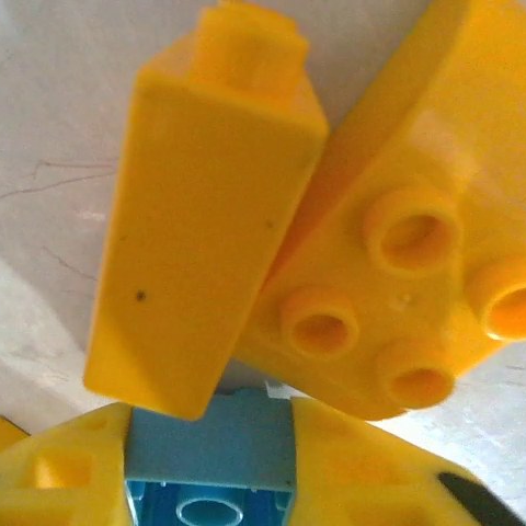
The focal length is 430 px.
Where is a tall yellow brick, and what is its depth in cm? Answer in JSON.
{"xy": [202, 219], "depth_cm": 3.7}
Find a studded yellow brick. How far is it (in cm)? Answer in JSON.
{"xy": [404, 274], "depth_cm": 4.9}
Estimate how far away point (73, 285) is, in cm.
8.4
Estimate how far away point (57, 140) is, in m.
0.068
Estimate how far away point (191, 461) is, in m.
0.075
